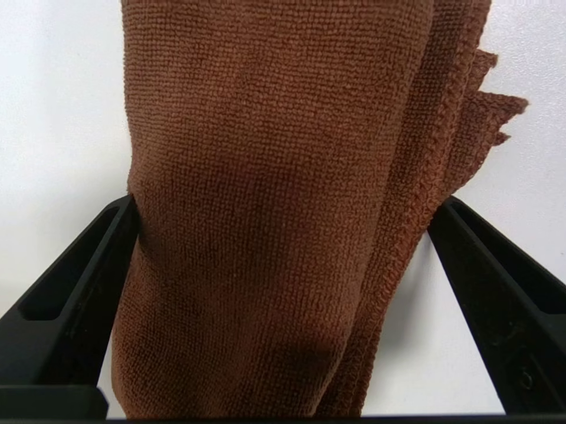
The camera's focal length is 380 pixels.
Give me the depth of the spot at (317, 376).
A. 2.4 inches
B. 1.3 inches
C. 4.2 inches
C
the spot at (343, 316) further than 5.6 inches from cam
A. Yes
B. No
B
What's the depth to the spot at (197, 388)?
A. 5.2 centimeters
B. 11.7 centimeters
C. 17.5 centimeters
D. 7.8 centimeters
B
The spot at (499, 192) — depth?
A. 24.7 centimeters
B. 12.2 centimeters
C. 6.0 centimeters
B
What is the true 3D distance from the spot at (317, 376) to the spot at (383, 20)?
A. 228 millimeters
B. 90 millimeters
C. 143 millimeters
B
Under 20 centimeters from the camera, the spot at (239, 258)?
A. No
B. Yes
B
